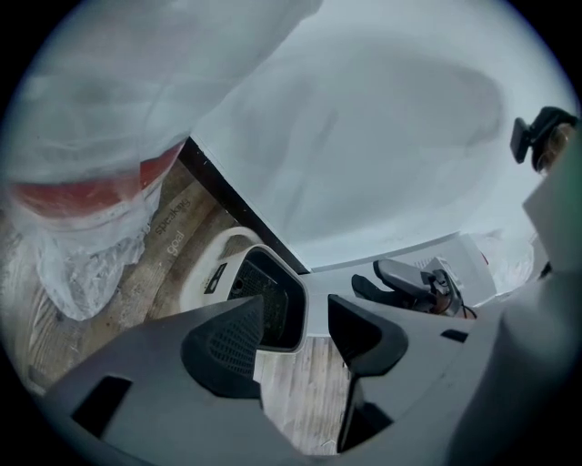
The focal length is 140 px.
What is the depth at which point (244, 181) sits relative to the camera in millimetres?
363

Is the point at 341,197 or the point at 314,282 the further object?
the point at 314,282

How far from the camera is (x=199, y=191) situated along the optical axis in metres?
0.339

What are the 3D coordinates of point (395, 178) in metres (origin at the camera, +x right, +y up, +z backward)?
(0.257, 0.134, -0.289)

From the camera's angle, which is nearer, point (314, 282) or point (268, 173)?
point (268, 173)

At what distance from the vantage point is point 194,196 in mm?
324

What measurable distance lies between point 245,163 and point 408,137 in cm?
39.0

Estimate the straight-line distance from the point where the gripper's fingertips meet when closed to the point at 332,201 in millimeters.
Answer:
317

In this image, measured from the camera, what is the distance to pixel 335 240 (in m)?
0.495

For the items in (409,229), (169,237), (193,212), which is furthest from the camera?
(409,229)

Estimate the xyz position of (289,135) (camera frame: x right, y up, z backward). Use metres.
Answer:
(-0.008, 0.209, -0.261)

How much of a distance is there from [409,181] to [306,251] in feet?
1.441

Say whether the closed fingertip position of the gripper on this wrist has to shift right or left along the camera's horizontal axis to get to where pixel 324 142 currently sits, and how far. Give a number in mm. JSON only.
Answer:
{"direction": "right", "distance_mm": 59}

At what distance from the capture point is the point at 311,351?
0.653m

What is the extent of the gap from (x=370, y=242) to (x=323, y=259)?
0.219 metres

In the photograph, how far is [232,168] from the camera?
0.336m

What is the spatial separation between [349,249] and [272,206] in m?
0.345

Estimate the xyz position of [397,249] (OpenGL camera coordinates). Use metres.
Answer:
(0.429, -0.074, -0.484)

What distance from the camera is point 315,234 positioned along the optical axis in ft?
1.594

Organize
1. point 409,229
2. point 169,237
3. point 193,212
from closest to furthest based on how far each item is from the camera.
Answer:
point 169,237 < point 193,212 < point 409,229

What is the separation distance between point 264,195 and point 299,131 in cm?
20.0

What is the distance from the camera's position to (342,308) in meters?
0.070

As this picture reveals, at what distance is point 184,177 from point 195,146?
8.9cm

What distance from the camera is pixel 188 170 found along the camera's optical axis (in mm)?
316

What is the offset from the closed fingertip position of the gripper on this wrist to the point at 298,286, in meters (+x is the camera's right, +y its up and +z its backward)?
(0.007, -0.100, -0.261)

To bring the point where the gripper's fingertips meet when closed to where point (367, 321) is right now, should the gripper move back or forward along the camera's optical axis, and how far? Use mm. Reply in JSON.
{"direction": "back", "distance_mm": 58}
